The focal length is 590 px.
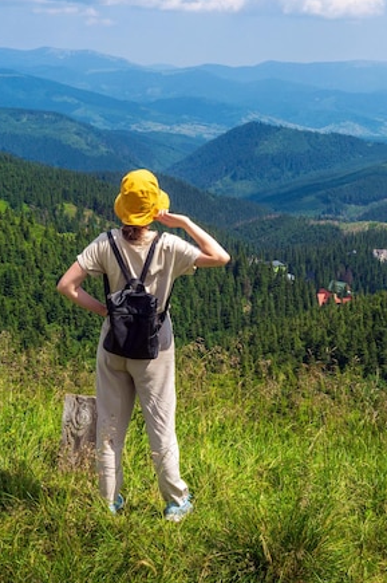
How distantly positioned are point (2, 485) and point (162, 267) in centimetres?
230

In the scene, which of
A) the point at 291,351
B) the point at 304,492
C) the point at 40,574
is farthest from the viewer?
the point at 291,351

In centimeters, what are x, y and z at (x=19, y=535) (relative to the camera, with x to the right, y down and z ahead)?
(-117, 163, 404)

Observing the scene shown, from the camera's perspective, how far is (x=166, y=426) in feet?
16.2

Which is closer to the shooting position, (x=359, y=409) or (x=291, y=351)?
(x=359, y=409)

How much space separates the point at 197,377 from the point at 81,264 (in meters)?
3.30

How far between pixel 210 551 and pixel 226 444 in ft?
6.40

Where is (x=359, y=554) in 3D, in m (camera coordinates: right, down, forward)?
(1.20, 1.90, 4.47)

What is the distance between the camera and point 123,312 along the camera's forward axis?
4.51 m

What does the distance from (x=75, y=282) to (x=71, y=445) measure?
1.52m

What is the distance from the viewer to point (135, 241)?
4.64 m

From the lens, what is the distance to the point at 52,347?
8.26m

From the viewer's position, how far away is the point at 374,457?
234 inches

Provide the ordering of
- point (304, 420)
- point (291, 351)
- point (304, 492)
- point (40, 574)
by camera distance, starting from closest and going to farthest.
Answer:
point (40, 574) < point (304, 492) < point (304, 420) < point (291, 351)

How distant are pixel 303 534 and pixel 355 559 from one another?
1.61ft

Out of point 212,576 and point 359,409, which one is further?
point 359,409

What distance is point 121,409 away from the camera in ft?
16.4

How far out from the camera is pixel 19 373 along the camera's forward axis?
24.0 ft

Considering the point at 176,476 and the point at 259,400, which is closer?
the point at 176,476

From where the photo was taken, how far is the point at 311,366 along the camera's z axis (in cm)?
779

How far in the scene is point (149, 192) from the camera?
456 centimetres

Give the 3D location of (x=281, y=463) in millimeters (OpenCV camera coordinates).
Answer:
(827, 1604, 5699)

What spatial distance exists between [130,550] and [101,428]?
1112 mm
